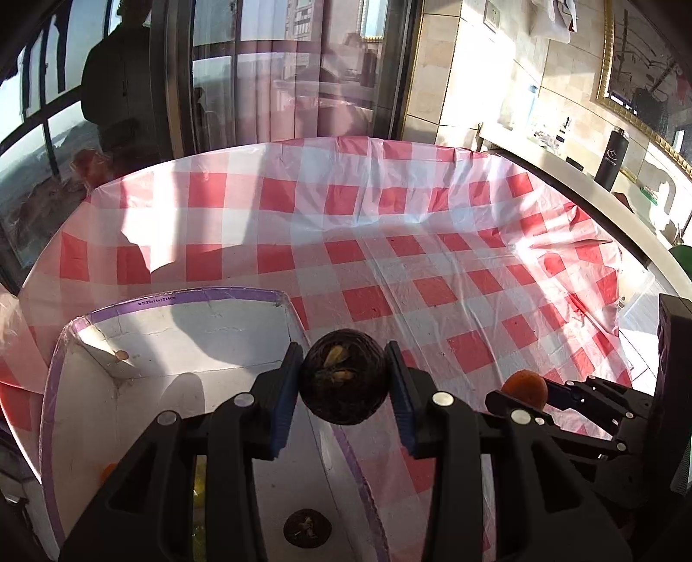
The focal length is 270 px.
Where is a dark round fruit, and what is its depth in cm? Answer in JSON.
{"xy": [344, 377], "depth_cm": 9.8}
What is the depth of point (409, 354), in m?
0.314
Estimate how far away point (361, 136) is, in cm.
38.9
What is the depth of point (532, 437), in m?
0.054
